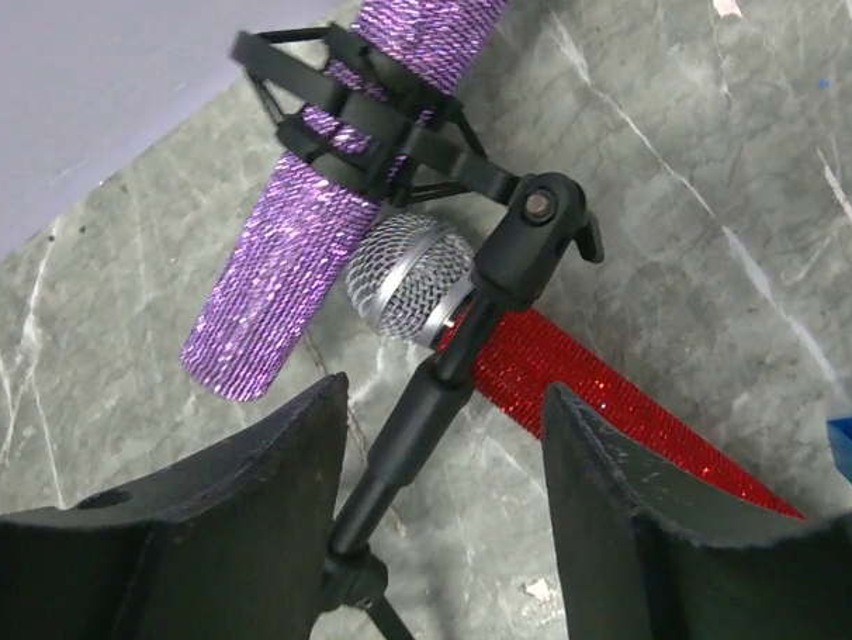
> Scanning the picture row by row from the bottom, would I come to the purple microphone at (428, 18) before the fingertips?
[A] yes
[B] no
B
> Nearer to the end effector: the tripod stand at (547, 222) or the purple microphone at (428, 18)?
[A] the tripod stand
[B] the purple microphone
A
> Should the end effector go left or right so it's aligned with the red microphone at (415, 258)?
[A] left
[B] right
A
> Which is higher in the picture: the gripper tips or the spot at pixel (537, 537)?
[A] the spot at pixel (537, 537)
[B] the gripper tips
B
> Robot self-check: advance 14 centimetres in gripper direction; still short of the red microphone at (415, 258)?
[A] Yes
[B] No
B
